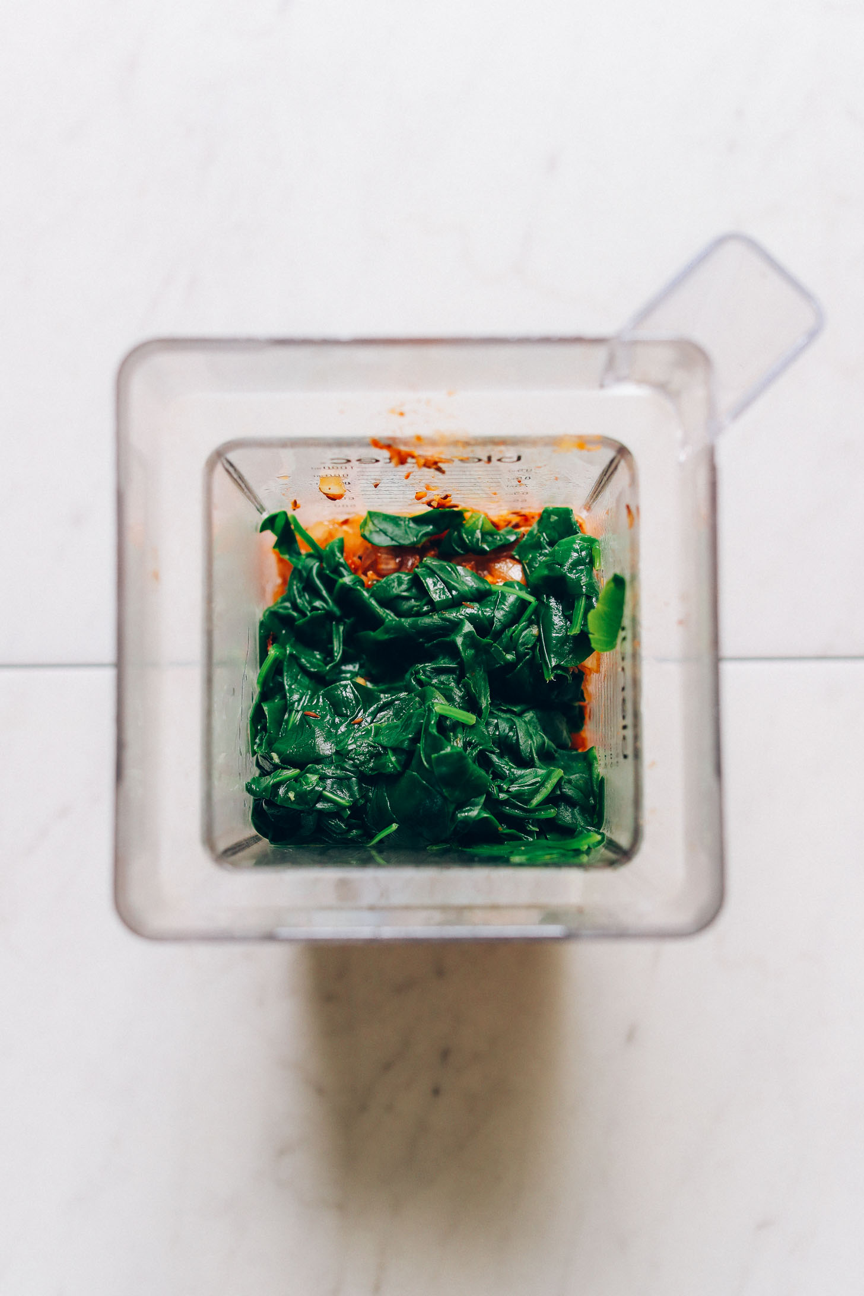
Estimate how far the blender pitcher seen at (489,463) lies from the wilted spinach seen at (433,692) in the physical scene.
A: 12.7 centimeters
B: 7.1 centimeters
B
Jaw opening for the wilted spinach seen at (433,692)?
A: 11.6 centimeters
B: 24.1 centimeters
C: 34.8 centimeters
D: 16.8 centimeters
A
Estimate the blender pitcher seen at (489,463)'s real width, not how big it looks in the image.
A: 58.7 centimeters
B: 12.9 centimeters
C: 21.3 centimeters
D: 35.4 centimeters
C
